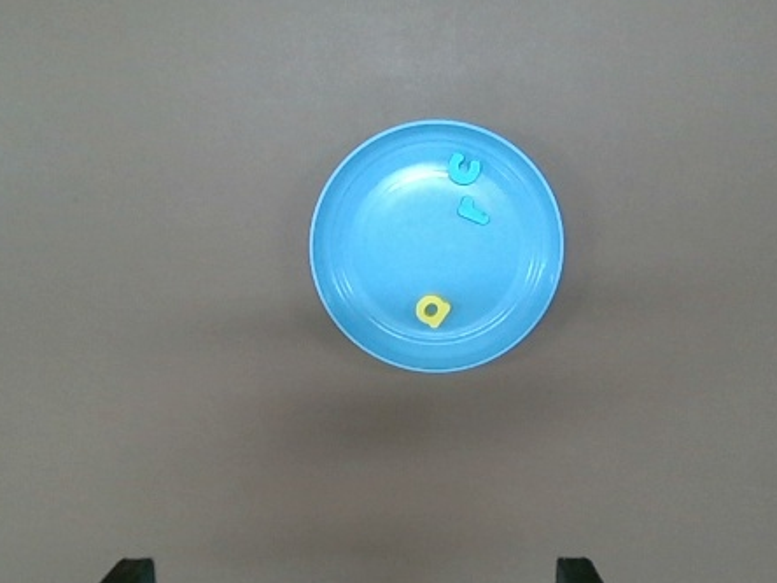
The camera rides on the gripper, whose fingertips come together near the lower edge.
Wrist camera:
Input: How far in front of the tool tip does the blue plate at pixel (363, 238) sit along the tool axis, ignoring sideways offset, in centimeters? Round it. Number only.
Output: 39
